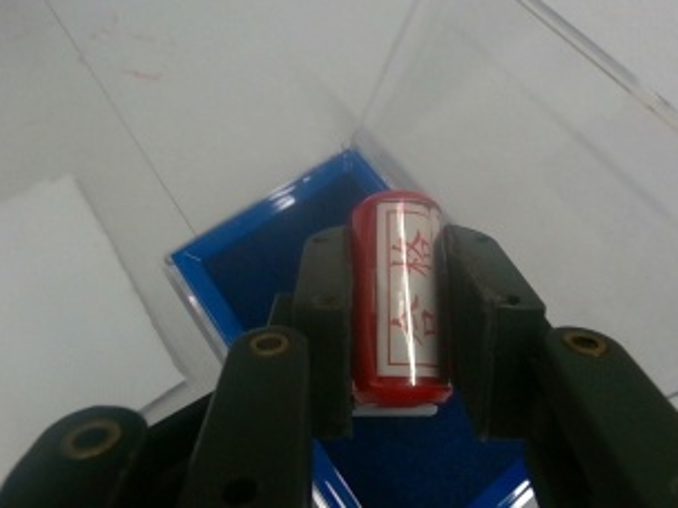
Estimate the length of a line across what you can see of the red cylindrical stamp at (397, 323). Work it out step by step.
Actual size ≈ 4.3 cm
Edge pixels: (391, 192), (402, 405)
Apparent size = √((402 − 391)² + (405 − 192)²) = 213 px
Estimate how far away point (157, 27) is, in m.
0.24
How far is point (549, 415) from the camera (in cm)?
7.0
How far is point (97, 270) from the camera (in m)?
0.19
